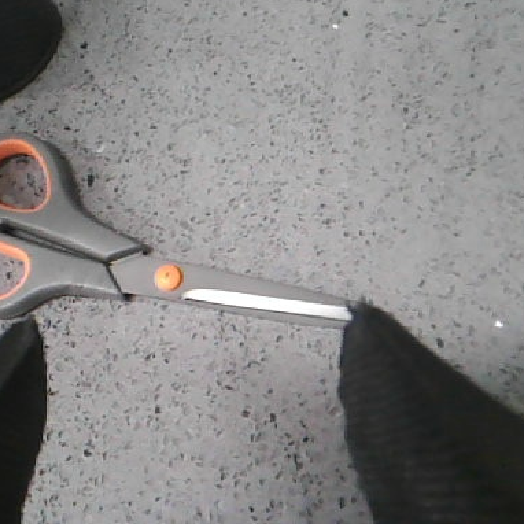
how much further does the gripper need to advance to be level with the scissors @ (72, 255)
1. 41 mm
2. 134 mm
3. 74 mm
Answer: 2. 134 mm
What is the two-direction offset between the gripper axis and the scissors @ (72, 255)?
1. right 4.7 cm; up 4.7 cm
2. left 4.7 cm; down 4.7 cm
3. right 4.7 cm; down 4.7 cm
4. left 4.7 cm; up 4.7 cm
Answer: 2. left 4.7 cm; down 4.7 cm
